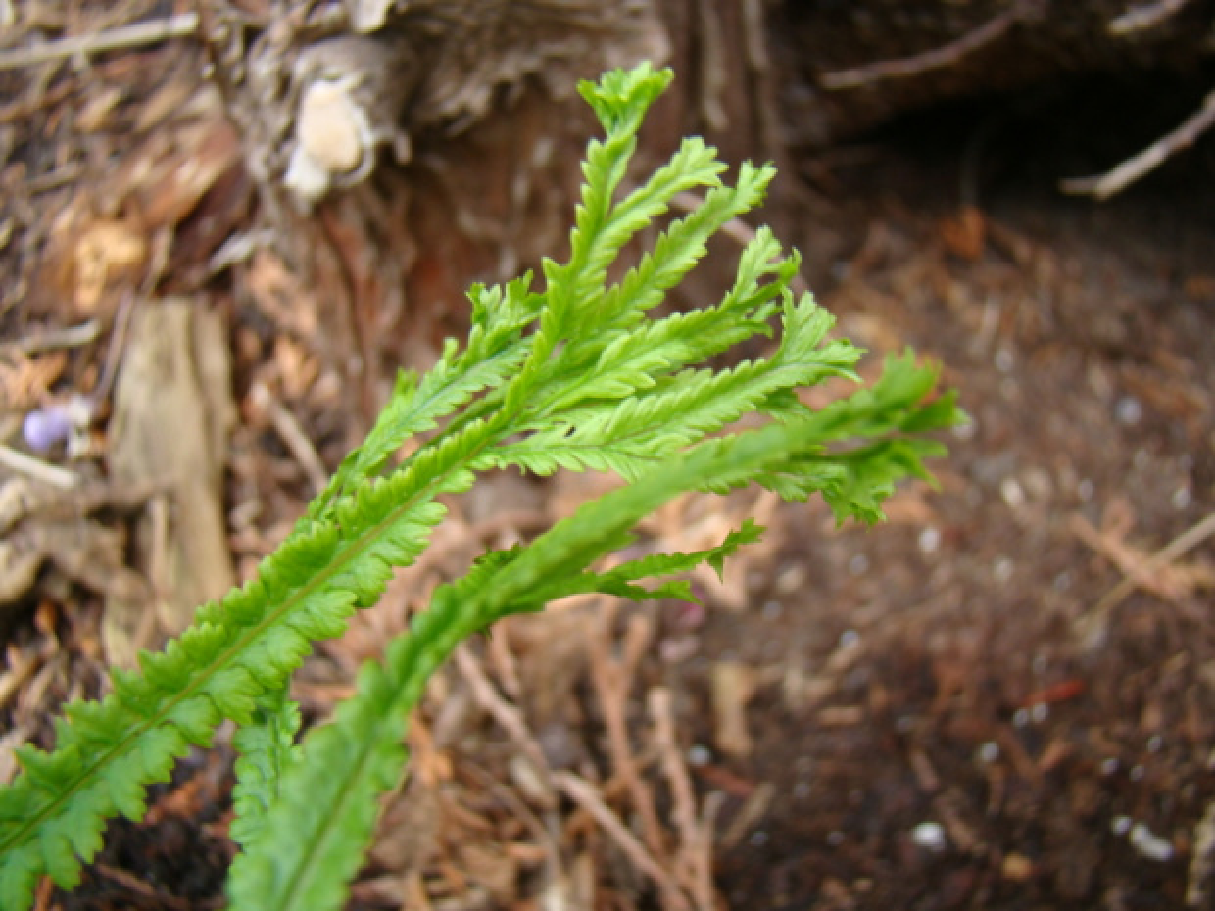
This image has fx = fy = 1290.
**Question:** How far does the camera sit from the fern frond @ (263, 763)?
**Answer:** Looks like 214 mm.

